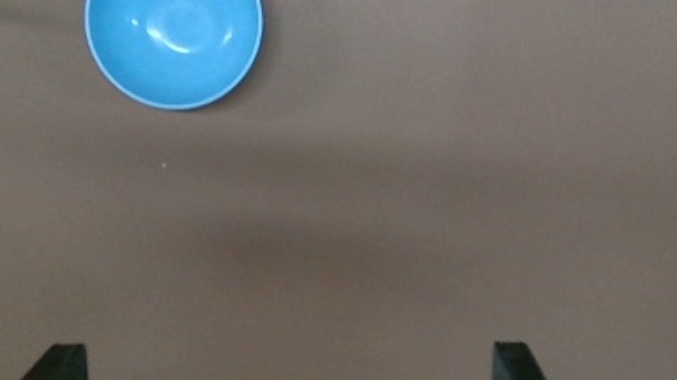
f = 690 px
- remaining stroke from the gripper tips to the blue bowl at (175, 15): 0.400 meters
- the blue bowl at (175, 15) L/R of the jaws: left
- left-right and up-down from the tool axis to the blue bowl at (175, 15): left: 0.120 meters / up: 0.095 meters
